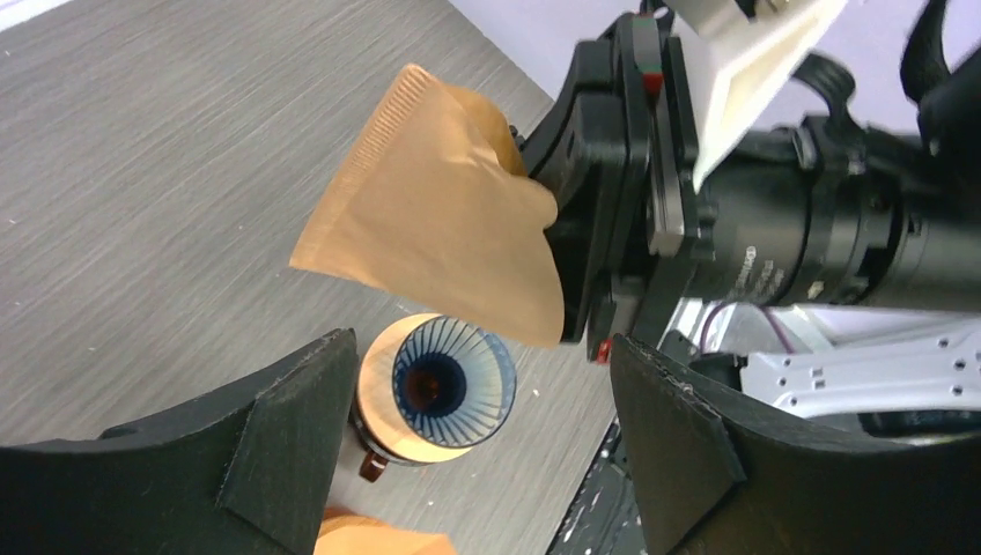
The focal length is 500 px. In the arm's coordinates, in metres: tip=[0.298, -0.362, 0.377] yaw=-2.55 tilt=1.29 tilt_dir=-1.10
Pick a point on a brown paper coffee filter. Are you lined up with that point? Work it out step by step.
Brown paper coffee filter: pixel (430, 219)
Spot straight below the gripper: (330, 438)
Gap right in the picture ~ -0.017 m (as if seen from straight overhead; perspective puts the point's pixel right of the landing spot)
Gap up in the picture ~ 0.038 m
Picture right, in the arm's axes = (cos(yaw), sin(yaw)) = (cos(-2.55), sin(-2.55)) = (-0.830, -0.558)
Picture up, in the arm's axes = (-sin(yaw), cos(yaw)) = (0.558, -0.830)
Move = gap right * picture right + gap up * picture up = -0.017 * (-0.830, -0.558) + 0.038 * (0.558, -0.830) = (0.035, -0.022) m
Goal = tip + move = (0.298, -0.362) + (0.035, -0.022) = (0.333, -0.384) m
Distance to move = sqrt(0.035**2 + (-0.022)**2) = 0.041 m
Lined up (within 0.02 m)? 0.041 >= 0.02, so no
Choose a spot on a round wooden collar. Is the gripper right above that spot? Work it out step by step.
Round wooden collar: pixel (397, 438)
Spot straight below the gripper: (330, 438)
Gap right in the picture ~ 0.039 m
Gap up in the picture ~ -0.006 m
Picture right, in the arm's axes = (cos(yaw), sin(yaw)) = (cos(-2.55), sin(-2.55)) = (-0.830, -0.558)
Picture up, in the arm's axes = (-sin(yaw), cos(yaw)) = (0.558, -0.830)
Move = gap right * picture right + gap up * picture up = 0.039 * (-0.830, -0.558) + (-0.006) * (0.558, -0.830) = (-0.036, -0.017) m
Goal = tip + move = (0.298, -0.362) + (-0.036, -0.017) = (0.262, -0.379) m
Distance to move = sqrt((-0.036)**2 + (-0.017)**2) = 0.040 m
Lined up (within 0.02 m)? 0.040 >= 0.02, so no
